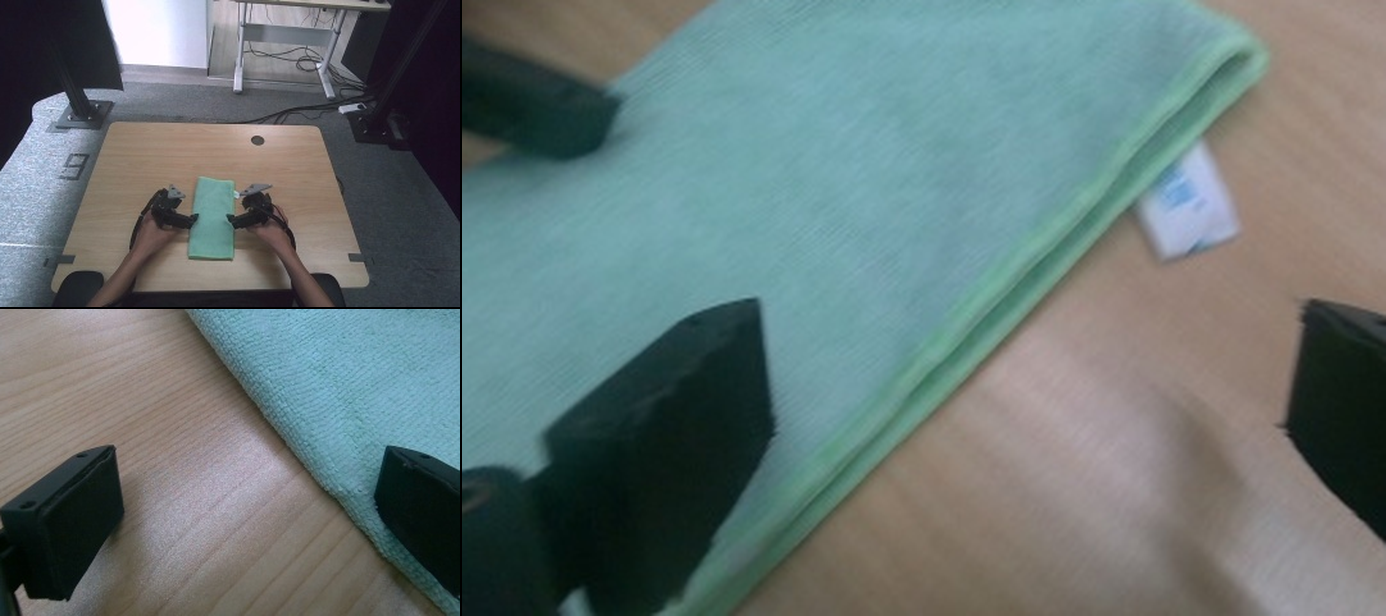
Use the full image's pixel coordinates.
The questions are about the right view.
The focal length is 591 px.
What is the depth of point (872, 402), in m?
0.123
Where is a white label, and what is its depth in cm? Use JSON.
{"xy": [1191, 207], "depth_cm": 13.9}
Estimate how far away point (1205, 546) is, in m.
0.111
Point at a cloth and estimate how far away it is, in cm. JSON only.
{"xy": [740, 196], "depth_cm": 14.1}
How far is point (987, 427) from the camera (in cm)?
12.1
